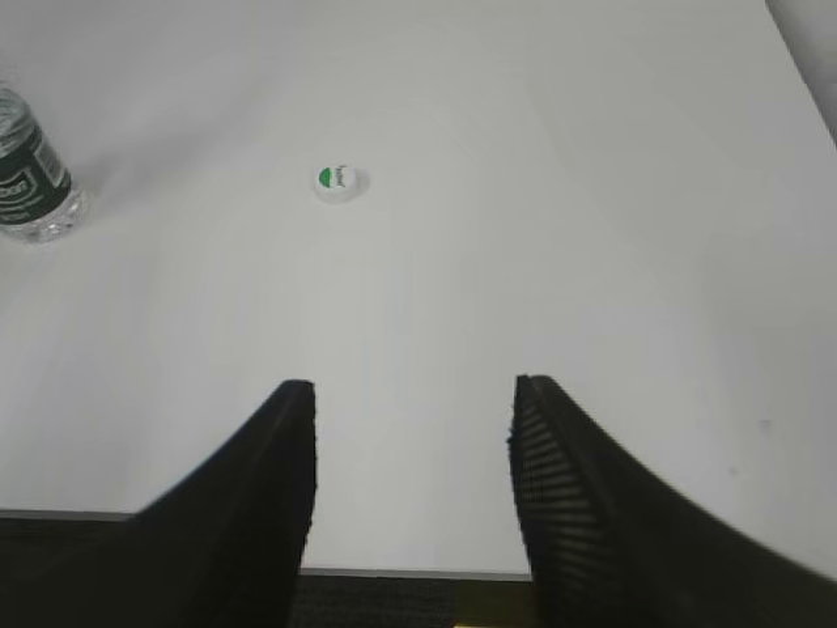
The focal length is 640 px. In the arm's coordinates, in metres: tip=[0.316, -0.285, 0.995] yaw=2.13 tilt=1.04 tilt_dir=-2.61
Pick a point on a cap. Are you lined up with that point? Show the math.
Cap: pixel (338, 178)
Going straight down, the gripper lands at: (394, 618)
Gap right in the image ≈ -0.041 m
Gap up in the image ≈ 0.284 m
Image right, in the arm's axes = (cos(yaw), sin(yaw)) = (cos(2.13), sin(2.13)) = (-0.531, 0.848)
Image up, in the arm's axes = (-sin(yaw), cos(yaw)) = (-0.848, -0.531)
Move = gap right × image right + gap up × image up = -0.041 × (-0.531, 0.848) + 0.284 × (-0.848, -0.531) = (-0.219, -0.186) m
New position = tip + move = (0.316, -0.285) + (-0.219, -0.186) = (0.097, -0.471) m
Length of the move = √((-0.219)² + (-0.186)²) = 0.287 m
Lined up (within 0.02 m)? 0.287 ≥ 0.02, so no
